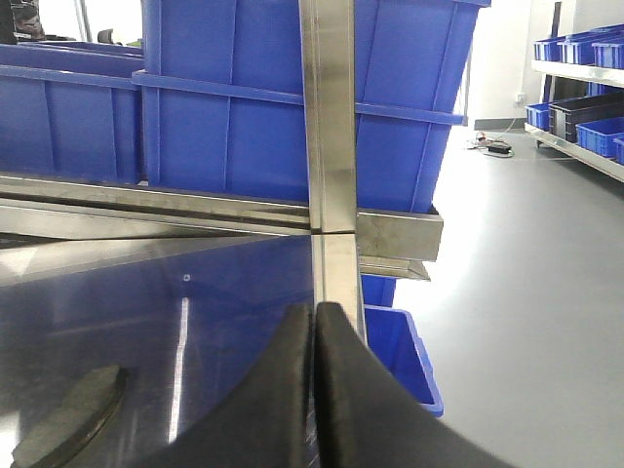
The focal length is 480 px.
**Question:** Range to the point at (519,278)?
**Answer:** 2.339 m

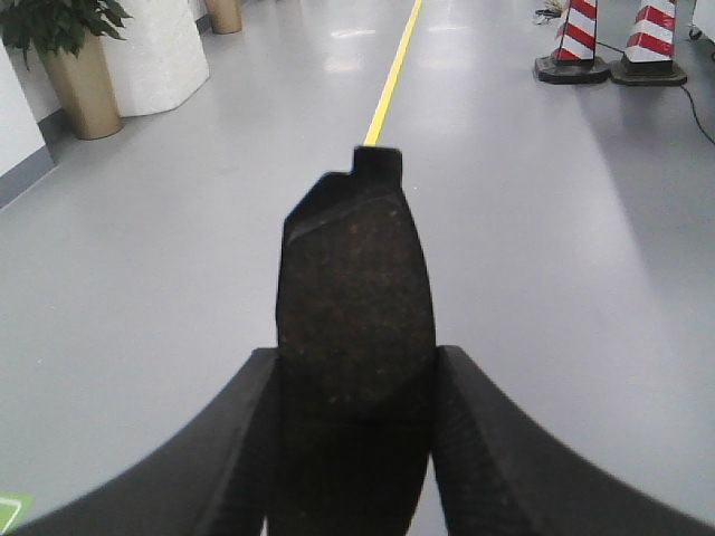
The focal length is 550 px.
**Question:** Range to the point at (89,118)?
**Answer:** 2.842 m

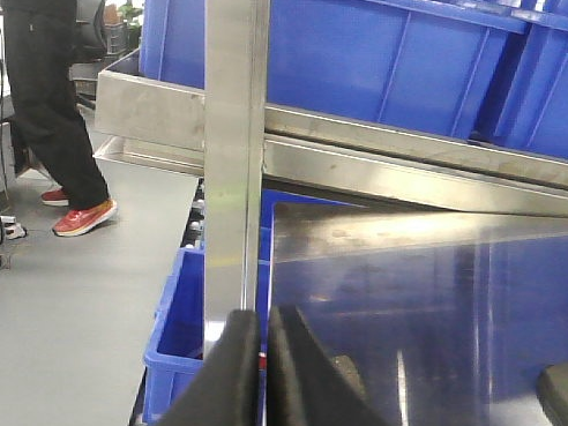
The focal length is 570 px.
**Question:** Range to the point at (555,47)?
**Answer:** 0.681 m

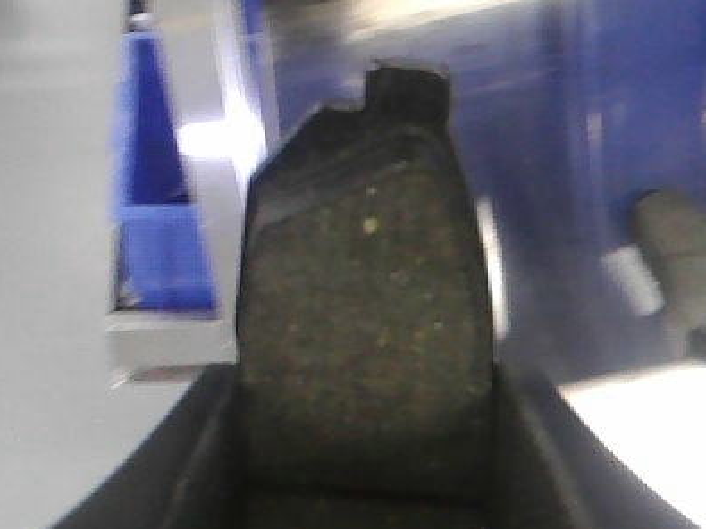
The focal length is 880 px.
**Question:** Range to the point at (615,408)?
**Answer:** 0.363 m

